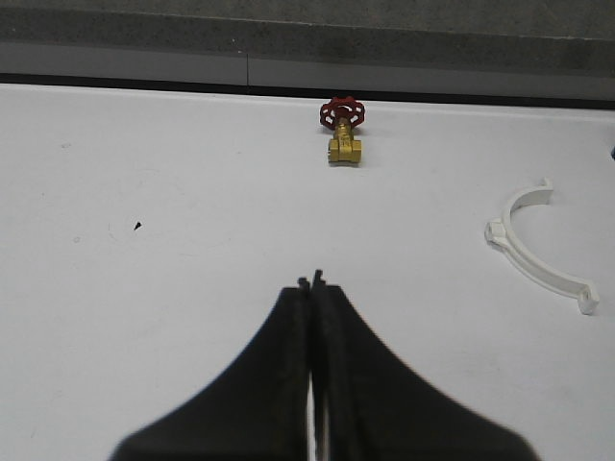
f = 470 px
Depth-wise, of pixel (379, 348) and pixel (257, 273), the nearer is pixel (379, 348).
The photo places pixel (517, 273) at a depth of four hundred twenty-one millimetres.
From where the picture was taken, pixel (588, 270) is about four hundred twenty-six millimetres away.
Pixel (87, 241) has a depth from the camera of four hundred eighteen millimetres.
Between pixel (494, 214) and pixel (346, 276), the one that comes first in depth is pixel (346, 276).
